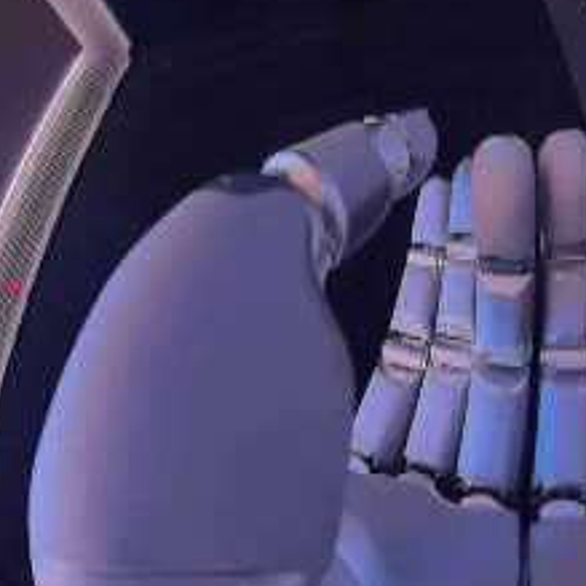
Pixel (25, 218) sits 107.6 cm from the camera.
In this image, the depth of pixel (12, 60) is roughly 103.8 cm.
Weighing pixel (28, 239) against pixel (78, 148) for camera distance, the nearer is pixel (28, 239).
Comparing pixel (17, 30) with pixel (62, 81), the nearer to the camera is pixel (17, 30).
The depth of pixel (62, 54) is 122.2 cm.
